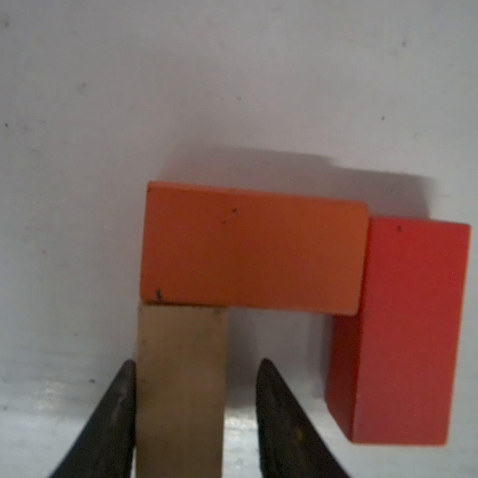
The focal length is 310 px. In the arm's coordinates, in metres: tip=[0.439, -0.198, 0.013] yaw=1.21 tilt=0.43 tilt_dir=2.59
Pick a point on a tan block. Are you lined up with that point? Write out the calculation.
Tan block: pixel (180, 387)
Spot straight below the gripper: (196, 373)
Error right in the image ≈ -0.005 m
Error up in the image ≈ 0.005 m, after correcting for the viewing angle (in raw pixels, the point is below the landing spot)
Image right, in the arm's axes = (cos(yaw), sin(yaw)) = (cos(1.21), sin(1.21)) = (0.353, 0.936)
Image up, in the arm's axes = (-sin(yaw), cos(yaw)) = (-0.936, 0.353)
Move = error right * image right + error up * image up = -0.005 * (0.353, 0.936) + 0.005 * (-0.936, 0.353) = (-0.006, -0.003) m
Target = tip + move = (0.439, -0.198) + (-0.006, -0.003) = (0.433, -0.201) m
Distance to move = sqrt((-0.006)^2 + (-0.003)^2) = 0.007 m
Lined up (within 0.02 m)? 0.007 < 0.02, so yes
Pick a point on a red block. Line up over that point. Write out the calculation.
Red block: pixel (404, 334)
Spot straight below the gripper: (196, 373)
Error right in the image ≈ 0.054 m
Error up in the image ≈ 0.017 m
Image right, in the arm's axes = (cos(yaw), sin(yaw)) = (cos(1.21), sin(1.21)) = (0.353, 0.936)
Image up, in the arm's axes = (-sin(yaw), cos(yaw)) = (-0.936, 0.353)
Move = error right * image right + error up * image up = 0.054 * (0.353, 0.936) + 0.017 * (-0.936, 0.353) = (0.003, 0.057) m
Target = tip + move = (0.439, -0.198) + (0.003, 0.057) = (0.442, -0.141) m
Distance to move = sqrt(0.003^2 + 0.057^2) = 0.057 m
Lined up before moving (within 0.02 m)? 0.057 >= 0.02, so no
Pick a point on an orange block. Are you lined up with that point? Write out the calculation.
Orange block: pixel (253, 248)
Spot straight below the gripper: (196, 373)
Error right in the image ≈ 0.014 m
Error up in the image ≈ 0.039 m
Image right, in the arm's axes = (cos(yaw), sin(yaw)) = (cos(1.21), sin(1.21)) = (0.353, 0.936)
Image up, in the arm's axes = (-sin(yaw), cos(yaw)) = (-0.936, 0.353)
Move = error right * image right + error up * image up = 0.014 * (0.353, 0.936) + 0.039 * (-0.936, 0.353) = (-0.032, 0.027) m
Target = tip + move = (0.439, -0.198) + (-0.032, 0.027) = (0.407, -0.171) m
Distance to move = sqrt((-0.032)^2 + 0.027^2) = 0.042 m
Lined up (within 0.02 m)? 0.042 >= 0.02, so no
